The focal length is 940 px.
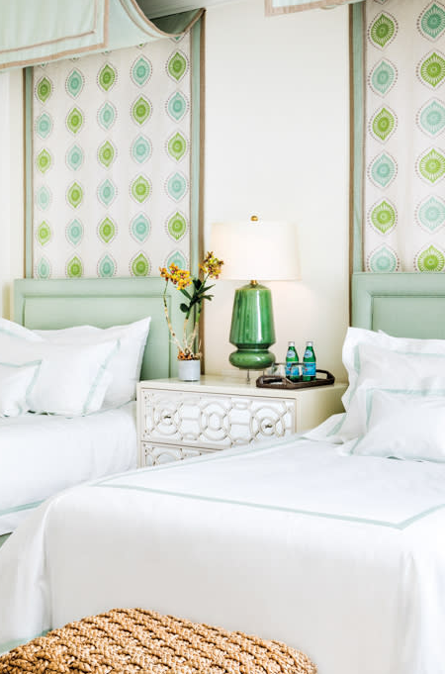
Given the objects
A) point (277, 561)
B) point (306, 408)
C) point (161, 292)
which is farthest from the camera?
point (161, 292)

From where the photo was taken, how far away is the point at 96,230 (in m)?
4.87

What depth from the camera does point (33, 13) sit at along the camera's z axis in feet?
13.8

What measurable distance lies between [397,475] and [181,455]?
146 cm

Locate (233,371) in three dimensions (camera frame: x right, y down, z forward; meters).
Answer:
(0.05, 0.16, 4.36)

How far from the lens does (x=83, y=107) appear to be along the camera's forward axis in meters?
4.91

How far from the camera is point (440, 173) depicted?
3750 mm

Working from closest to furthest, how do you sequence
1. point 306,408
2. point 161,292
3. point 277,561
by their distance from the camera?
point 277,561 → point 306,408 → point 161,292

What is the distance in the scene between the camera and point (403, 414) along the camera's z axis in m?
2.96

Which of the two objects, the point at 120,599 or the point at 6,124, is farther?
the point at 6,124

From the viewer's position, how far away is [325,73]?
406cm

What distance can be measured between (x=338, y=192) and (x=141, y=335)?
113 cm

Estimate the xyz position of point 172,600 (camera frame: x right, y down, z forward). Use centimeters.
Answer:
(-11, 60, 214)

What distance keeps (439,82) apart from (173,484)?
2158 mm

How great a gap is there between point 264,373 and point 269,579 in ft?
6.82

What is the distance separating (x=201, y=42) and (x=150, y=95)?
37 centimetres

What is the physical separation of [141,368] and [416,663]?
2932 millimetres

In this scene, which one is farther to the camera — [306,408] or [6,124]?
[6,124]

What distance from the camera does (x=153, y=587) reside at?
2.17 meters

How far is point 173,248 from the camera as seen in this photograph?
4.58 metres

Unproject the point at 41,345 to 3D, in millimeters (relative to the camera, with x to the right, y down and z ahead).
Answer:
(-844, 42, 4325)

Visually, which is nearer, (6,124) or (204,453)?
(204,453)

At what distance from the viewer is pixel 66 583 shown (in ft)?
7.57
